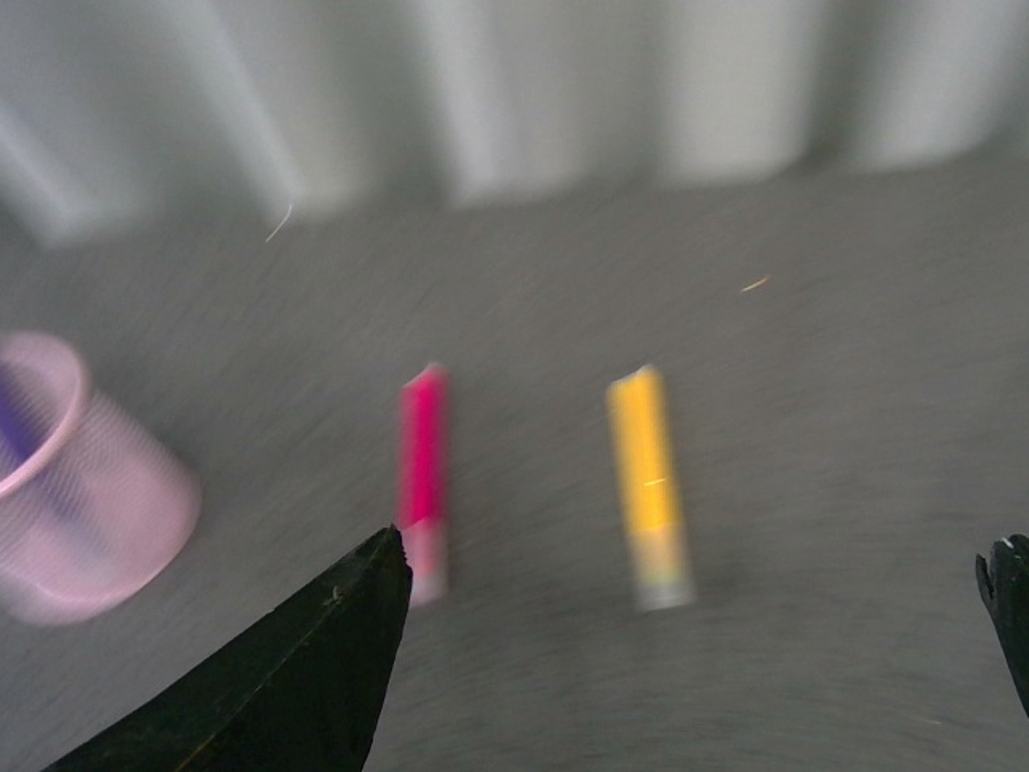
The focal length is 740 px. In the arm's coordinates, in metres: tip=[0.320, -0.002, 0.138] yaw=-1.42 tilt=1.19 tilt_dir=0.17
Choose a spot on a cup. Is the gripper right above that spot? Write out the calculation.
Cup: at (57, 504)
Spot straight below the gripper: below the picture
Offset right in the picture ≈ -0.228 m
Offset up in the picture ≈ 0.090 m
Picture right, in the arm's axes = (cos(yaw), sin(yaw)) = (cos(-1.42), sin(-1.42)) = (0.150, -0.989)
Picture up, in the arm's axes = (-sin(yaw), cos(yaw)) = (0.989, 0.150)
Move = offset right × picture right + offset up × picture up = -0.228 × (0.150, -0.989) + 0.090 × (0.989, 0.150) = (0.055, 0.239) m
New position = tip + move = (0.320, -0.002) + (0.055, 0.239) = (0.375, 0.237) m
Distance to move = √(0.055² + 0.239²) = 0.245 m
Lined up (within 0.02 m)? 0.245 ≥ 0.02, so no
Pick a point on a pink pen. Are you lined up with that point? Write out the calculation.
Pink pen: at (425, 470)
Spot straight below the gripper: below the picture
Offset right in the picture ≈ -0.112 m
Offset up in the picture ≈ 0.144 m
Picture right, in the arm's axes = (cos(yaw), sin(yaw)) = (cos(-1.42), sin(-1.42)) = (0.150, -0.989)
Picture up, in the arm's axes = (-sin(yaw), cos(yaw)) = (0.989, 0.150)
Move = offset right × picture right + offset up × picture up = -0.112 × (0.150, -0.989) + 0.144 × (0.989, 0.150) = (0.126, 0.132) m
New position = tip + move = (0.320, -0.002) + (0.126, 0.132) = (0.446, 0.130) m
Distance to move = √(0.126² + 0.132²) = 0.182 m
Lined up (within 0.02 m)? 0.182 ≥ 0.02, so no
